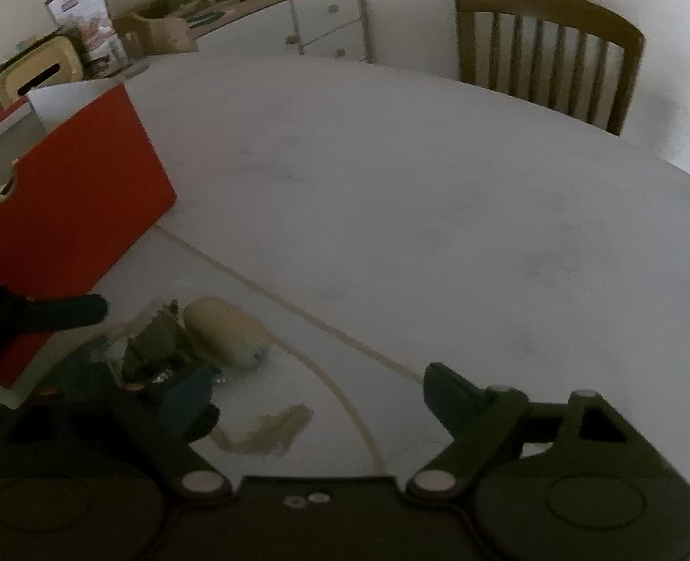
> Looking at this photo, would you say the surface at (x=299, y=68) is nearer to the camera than the surface at (x=510, y=296)? Return a boolean.
false
> checking depth order, the surface at (x=507, y=18) or the surface at (x=572, y=330) nearer the camera?
surface at (x=572, y=330)
> When you look at this picture and think about how far things are from the camera, which would you say is nearer, the surface at (x=518, y=409) or the surface at (x=190, y=284)?
surface at (x=518, y=409)
> How far back from the lens is the surface at (x=13, y=479) in cm? Just the number.
4
> Q: distance between the surface at (x=190, y=284) and the surface at (x=510, y=296) in cm? Just the number.
19
